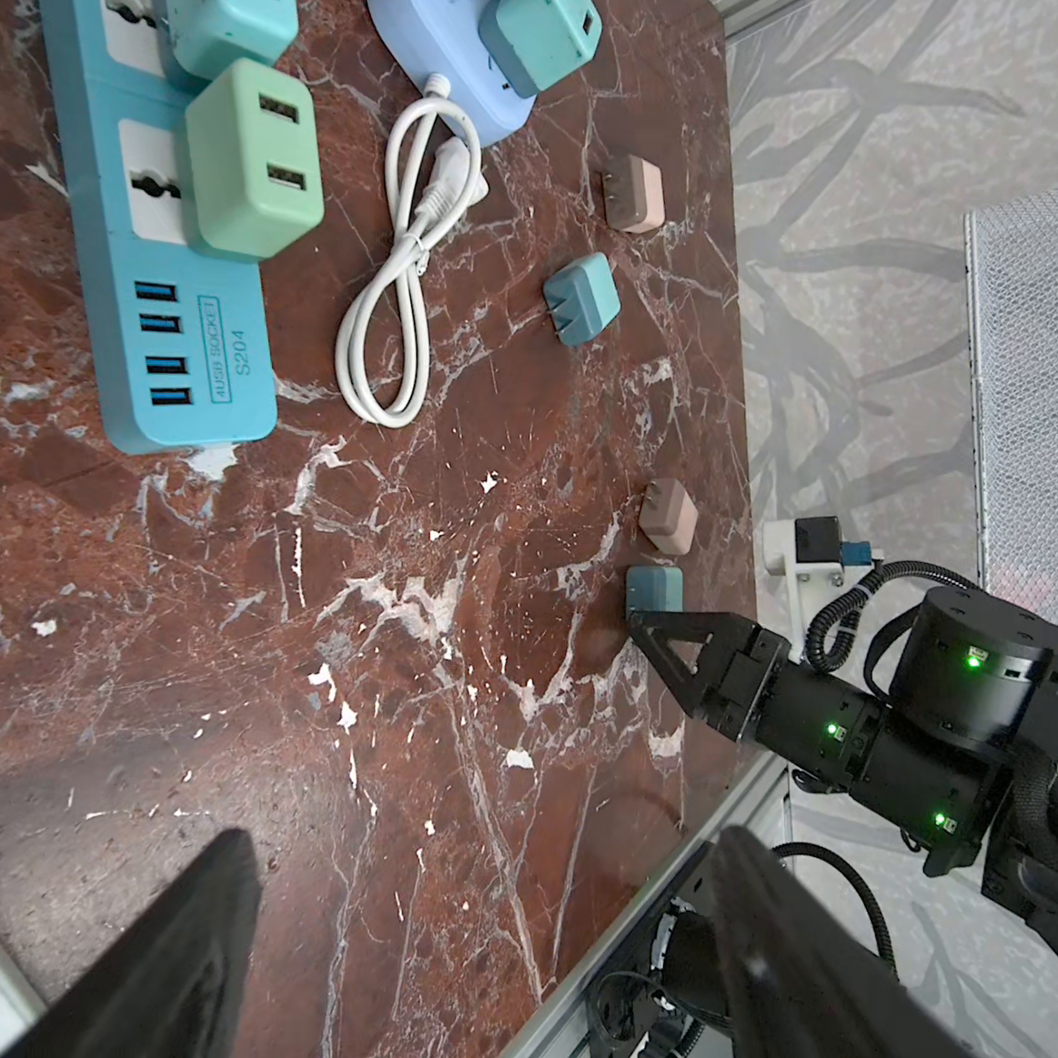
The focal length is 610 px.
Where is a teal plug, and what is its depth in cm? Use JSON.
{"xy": [231, 8], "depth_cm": 17.2}
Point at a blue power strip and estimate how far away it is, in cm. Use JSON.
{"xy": [176, 304], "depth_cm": 20.2}
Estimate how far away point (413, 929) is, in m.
0.312
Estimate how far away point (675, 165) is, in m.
0.534
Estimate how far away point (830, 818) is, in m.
0.707
